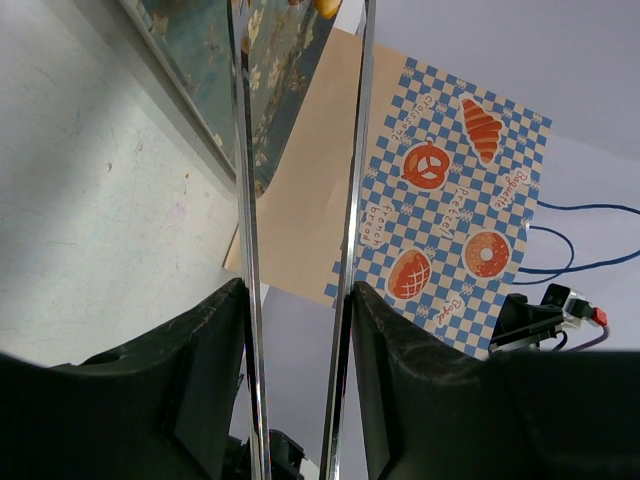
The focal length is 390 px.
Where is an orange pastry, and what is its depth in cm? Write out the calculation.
Location: (483, 127)
Endpoints: (467, 132), (502, 124)
Span in pixels = sqrt((502 - 467)**2 + (132 - 124)**2) = 36 px
Actual span ~ 3.9 cm
Depth = focal length * actual span / span in pixels = 390 * 3.9 / 36 = 42.2 cm
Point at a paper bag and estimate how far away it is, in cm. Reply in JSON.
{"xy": [454, 150], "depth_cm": 41.4}
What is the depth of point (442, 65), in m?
0.824
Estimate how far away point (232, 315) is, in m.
0.125
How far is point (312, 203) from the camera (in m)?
0.399
